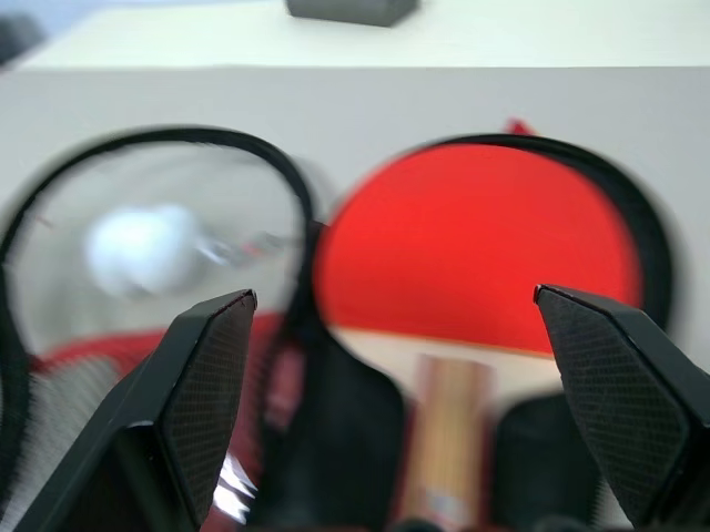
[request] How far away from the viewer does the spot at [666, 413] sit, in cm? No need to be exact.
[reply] 6 cm.
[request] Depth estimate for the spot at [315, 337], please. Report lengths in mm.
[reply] 205 mm.
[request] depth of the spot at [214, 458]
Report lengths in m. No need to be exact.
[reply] 0.08 m.
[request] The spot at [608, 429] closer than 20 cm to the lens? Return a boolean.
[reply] True
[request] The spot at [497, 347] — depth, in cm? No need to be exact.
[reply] 19 cm.
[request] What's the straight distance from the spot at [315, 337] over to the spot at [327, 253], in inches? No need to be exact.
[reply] 2 in.
